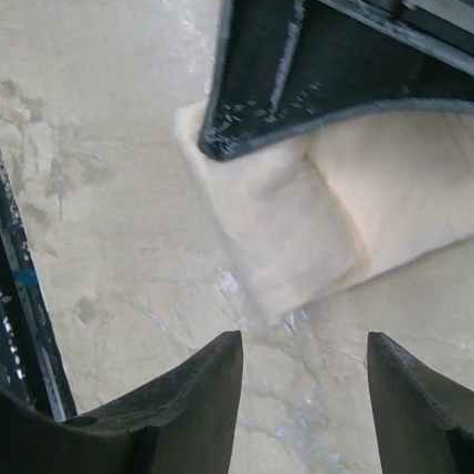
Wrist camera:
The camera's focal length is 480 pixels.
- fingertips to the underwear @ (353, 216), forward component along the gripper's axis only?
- Still 77 mm.
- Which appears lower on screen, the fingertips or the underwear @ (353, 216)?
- The fingertips are lower in the frame.
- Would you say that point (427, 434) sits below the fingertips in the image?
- Yes.
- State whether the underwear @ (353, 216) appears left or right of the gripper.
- Right, no doubt.
